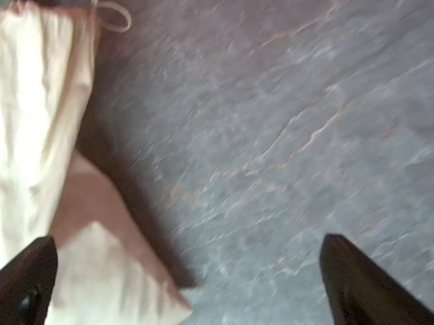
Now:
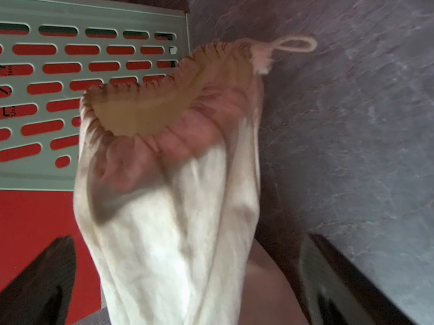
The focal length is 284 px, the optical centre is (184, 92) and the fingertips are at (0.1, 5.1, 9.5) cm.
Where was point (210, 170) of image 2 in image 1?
[64, 31]
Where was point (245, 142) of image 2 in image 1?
[85, 42]
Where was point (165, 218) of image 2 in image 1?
[37, 51]
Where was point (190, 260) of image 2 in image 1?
[47, 92]
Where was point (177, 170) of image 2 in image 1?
[47, 16]
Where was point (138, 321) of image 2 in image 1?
[2, 152]
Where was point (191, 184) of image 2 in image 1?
[53, 33]
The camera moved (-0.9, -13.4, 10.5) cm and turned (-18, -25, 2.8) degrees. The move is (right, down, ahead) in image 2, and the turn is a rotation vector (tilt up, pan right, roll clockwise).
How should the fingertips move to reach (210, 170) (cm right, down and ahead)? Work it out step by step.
In image 1: (64, 31)
Lens distortion: small
Without the rotation = (64, 31) rotated by (18, 25, -2.8) degrees = (184, -60)
Parallax in y = -60 - 170 = -230 px
Pixels from centre = -60 - 92 = -152 px
Depth = (focal length * move down - pixels from centre * move ahead) / parallax = (284 * (-13.4) - (-152) * 10.5) / (-230) = (-3805.6 - (-1596)) / (-230) = -2209.6 / (-230) = 9.6 cm
Right of the camera = (x - centre x) * depth / focal length = (210 - 184) * 9.6 / 284 = 0.9 cm
Down from the camera = (y - centre y) * depth / focal length = (170 - 92) * 9.6 / 284 = 2.6 cm
From the fingertips = (right, down, depth) - fingertips = (0.9, 2.6, 9.6) - (0.1, 5.1, 9.5) = (0.8, -2.5, 0.1) cm
Is that point where the fingertips would close? no
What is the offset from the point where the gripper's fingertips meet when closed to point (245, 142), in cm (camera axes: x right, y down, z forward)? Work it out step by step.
In image 1: (85, 42)
Lens distortion: small
Without the rotation = (85, 42) rotated by (18, 25, -2.8) degrees = (205, -52)
Parallax in y = -52 - 142 = -194 px
Pixels from centre = -52 - 92 = -144 px
Depth = (focal length * move down - pixels from centre * move ahead) / parallax = (284 * (-13.4) - (-144) * 10.5) / (-194) = (-3805.6 - (-1512)) / (-194) = -2293.6 / (-194) = 11.8 cm
Right of the camera = (x - centre x) * depth / focal length = (245 - 184) * 11.8 / 284 = 2.5 cm
Down from the camera = (y - centre y) * depth / focal length = (142 - 92) * 11.8 / 284 = 2.1 cm
From the fingertips = (right, down, depth) - fingertips = (2.5, 2.1, 11.8) - (0.1, 5.1, 9.5) = (2.4, -3.0, 2.3) cm
Is that point where the fingertips would close? no
